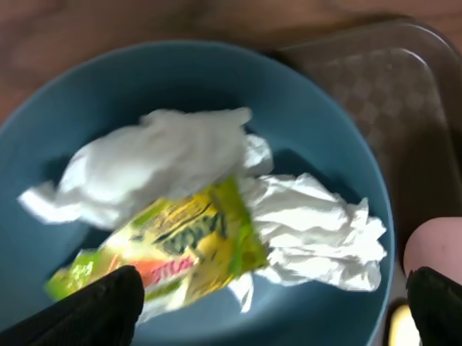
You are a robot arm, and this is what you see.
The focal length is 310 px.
To drag the blue plate near (22, 163) toward the middle of the image, which side of it do you hold, left or right?
A: right
B: left
A: right
In the camera's view, which way, left or right, should the green-and-yellow snack wrapper near (181, 244) be pushed to move it toward the gripper?
A: left
B: right
B: right
